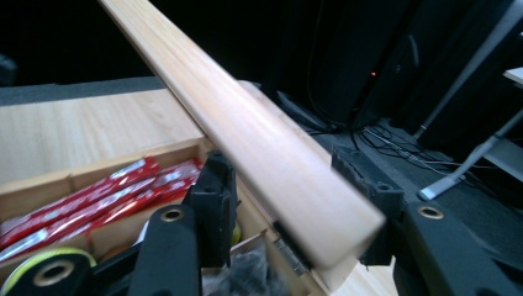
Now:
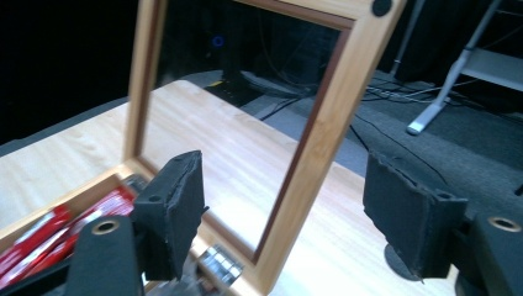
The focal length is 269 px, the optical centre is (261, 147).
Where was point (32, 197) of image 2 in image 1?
[104, 143]
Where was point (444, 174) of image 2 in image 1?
hidden
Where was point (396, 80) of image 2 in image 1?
[417, 144]
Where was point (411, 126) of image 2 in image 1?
[423, 191]
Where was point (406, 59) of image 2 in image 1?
[432, 128]
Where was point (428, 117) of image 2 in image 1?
[440, 188]
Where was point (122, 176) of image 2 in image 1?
[204, 150]
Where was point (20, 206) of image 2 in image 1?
[93, 146]
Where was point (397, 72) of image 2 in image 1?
[421, 137]
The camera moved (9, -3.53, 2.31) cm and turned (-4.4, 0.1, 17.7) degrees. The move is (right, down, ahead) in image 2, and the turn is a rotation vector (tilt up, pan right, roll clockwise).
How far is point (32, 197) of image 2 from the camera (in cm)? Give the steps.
Same point in image 1: (104, 143)
Lens distortion: small
Corrected for the turn = (104, 143) rotated by (4.4, -0.1, -17.7) degrees = (107, 171)
Disparity in x = 107 - 32 = 75 px
Pixels from centre = 107 - 261 = -154 px
Depth = (focal length * move right - pixels from centre * move ahead) / disparity = (269 * 9 - (-154) * 2.31) / 75 = (2421 - (-355.74)) / 75 = 2776.74 / 75 = 37.0 cm
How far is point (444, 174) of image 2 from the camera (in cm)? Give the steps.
Same point in image 1: hidden, so can't triangulate
Estimated depth ≈ 128.3 cm
